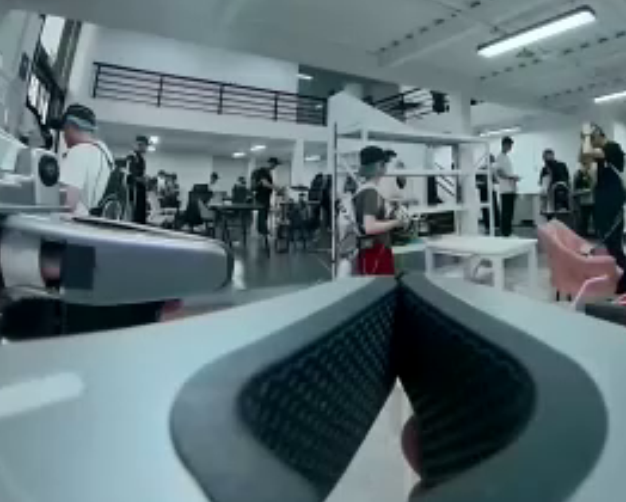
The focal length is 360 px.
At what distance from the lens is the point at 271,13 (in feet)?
10.053

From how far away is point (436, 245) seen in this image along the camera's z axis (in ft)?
10.671

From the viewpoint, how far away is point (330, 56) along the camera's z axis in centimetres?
381.3

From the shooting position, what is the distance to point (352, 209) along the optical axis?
8.555ft

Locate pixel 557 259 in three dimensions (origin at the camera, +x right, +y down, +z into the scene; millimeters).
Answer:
(2028, 205, 2746)

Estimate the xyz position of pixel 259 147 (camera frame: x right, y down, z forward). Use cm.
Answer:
(-90.6, -161.8, 581.8)

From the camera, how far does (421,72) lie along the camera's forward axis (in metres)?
4.072

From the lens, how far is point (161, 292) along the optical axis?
169mm

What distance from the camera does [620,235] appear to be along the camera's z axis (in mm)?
2516

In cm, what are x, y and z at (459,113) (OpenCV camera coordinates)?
(191.6, -173.0, 426.7)

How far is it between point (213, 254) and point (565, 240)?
362.9cm

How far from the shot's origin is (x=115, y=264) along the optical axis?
0.507ft

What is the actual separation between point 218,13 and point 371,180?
2200 millimetres

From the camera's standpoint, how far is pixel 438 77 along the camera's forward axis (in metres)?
4.104

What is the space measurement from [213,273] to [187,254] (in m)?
0.016
